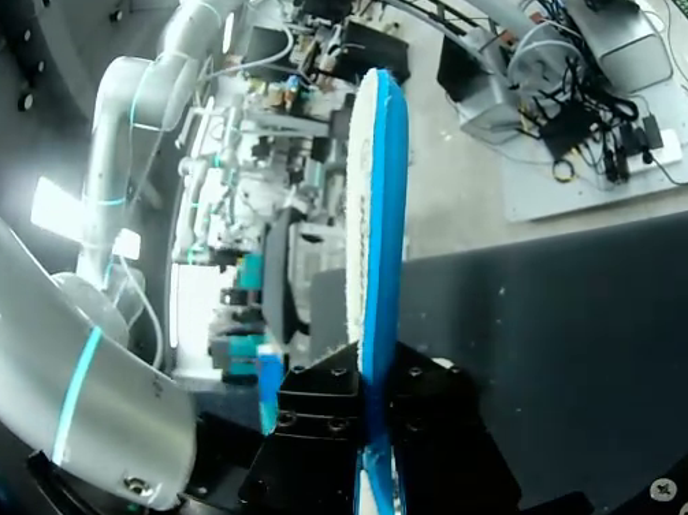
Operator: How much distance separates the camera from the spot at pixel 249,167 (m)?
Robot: 3.670 m
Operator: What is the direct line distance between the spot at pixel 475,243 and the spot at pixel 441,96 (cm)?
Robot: 96.7 cm
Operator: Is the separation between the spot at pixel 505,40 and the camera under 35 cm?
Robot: No
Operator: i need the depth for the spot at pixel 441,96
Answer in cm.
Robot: 148.0 cm
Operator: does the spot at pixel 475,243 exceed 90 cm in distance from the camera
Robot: Yes
